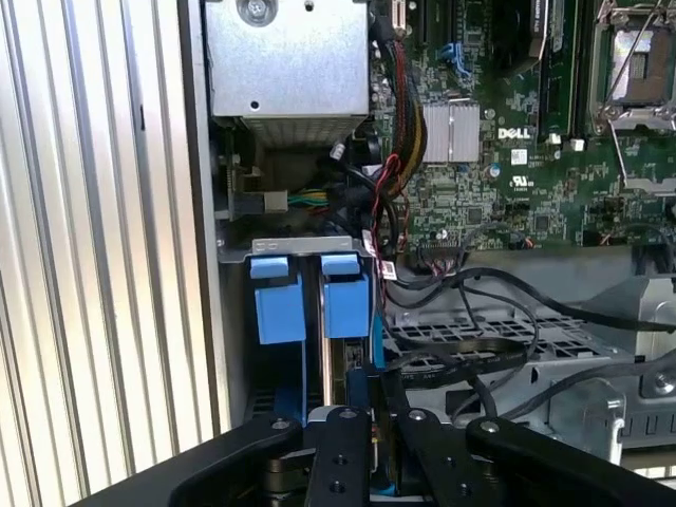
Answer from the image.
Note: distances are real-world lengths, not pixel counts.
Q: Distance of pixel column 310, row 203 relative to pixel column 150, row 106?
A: approximately 15.2 centimetres
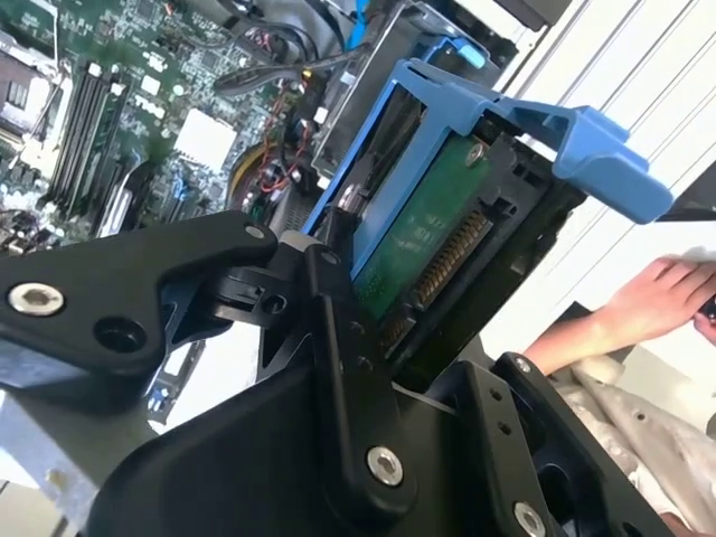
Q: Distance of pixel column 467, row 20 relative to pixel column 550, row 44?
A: approximately 18.5 centimetres
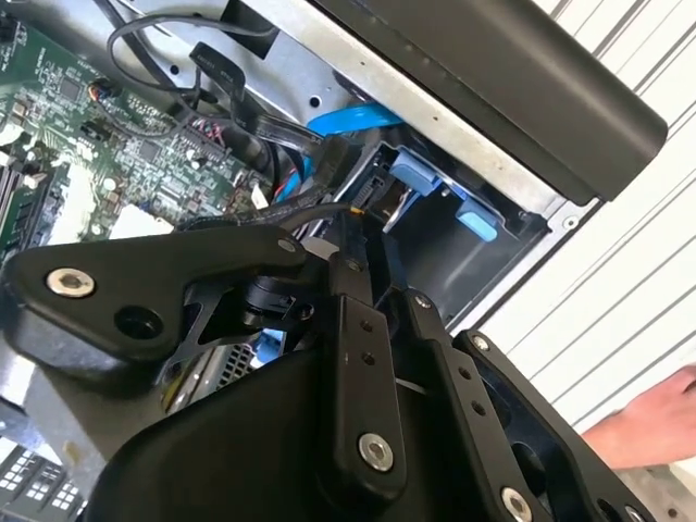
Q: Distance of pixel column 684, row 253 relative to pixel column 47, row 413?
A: approximately 39.9 centimetres
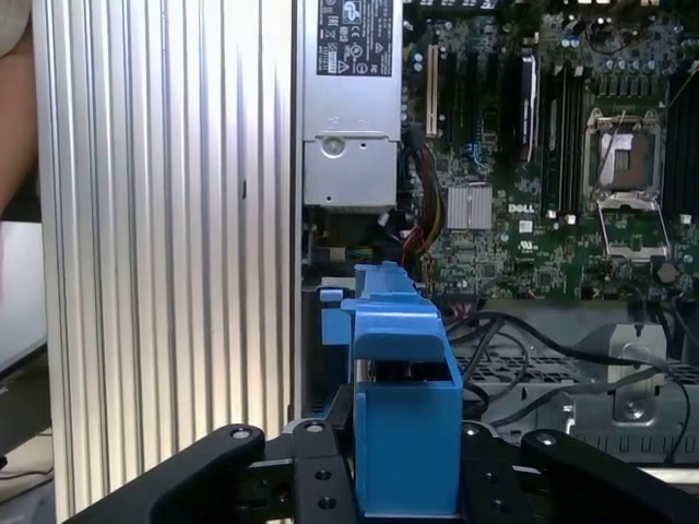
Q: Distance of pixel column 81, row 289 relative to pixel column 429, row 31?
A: approximately 44.0 centimetres
